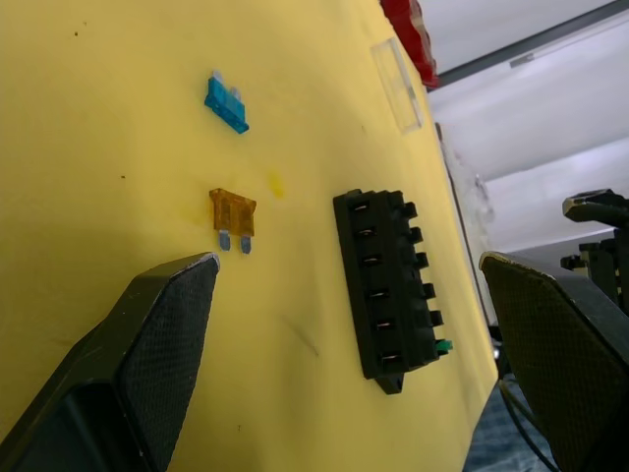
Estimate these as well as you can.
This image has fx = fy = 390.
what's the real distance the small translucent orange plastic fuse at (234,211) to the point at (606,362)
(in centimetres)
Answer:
Estimated: 9.8 cm.
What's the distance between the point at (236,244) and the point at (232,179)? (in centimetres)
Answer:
approx 2.3 cm
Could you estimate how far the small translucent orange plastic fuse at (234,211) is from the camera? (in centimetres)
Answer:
Looks like 12.2 cm.
